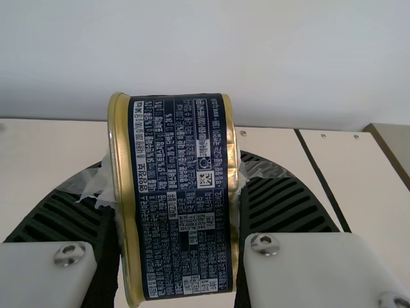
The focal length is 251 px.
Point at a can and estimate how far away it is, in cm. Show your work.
Pixel: (181, 199)
Edge pixels: (115, 201), (236, 187)
Size in pixels = sqrt((236 - 115)^2 + (201 - 187)^2) = 122 px
Real size: about 4.6 cm
Distance = focal length * real size / size in pixels = 251 * 4.6 / 122 = 9.5 cm
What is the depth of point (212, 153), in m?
0.10
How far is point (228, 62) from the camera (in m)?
0.45
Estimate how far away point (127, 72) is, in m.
0.43
